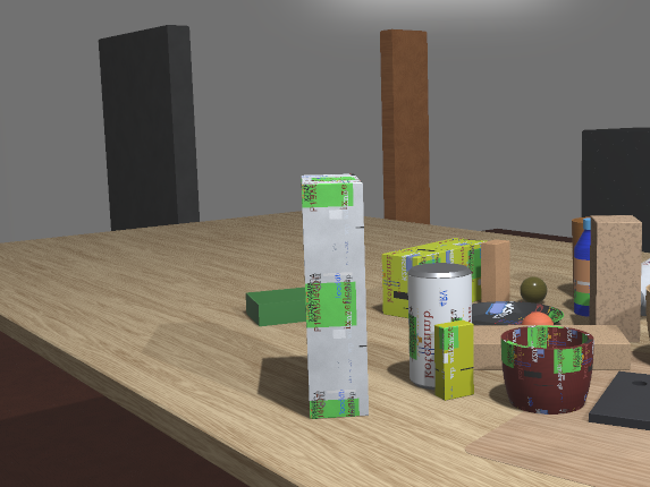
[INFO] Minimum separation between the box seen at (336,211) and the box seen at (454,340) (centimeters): 7.0
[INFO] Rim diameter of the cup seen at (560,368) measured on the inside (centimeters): 7.8
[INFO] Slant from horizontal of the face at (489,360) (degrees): 90
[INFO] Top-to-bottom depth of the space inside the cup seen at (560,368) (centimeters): 6.1
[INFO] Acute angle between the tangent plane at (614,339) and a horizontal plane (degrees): 1
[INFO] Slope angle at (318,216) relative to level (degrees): 90
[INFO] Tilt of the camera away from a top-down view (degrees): 81
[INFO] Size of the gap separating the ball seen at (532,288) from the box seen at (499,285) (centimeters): 1.5
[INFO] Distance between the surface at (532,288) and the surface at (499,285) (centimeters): 4.7
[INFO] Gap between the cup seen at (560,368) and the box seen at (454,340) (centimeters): 2.9
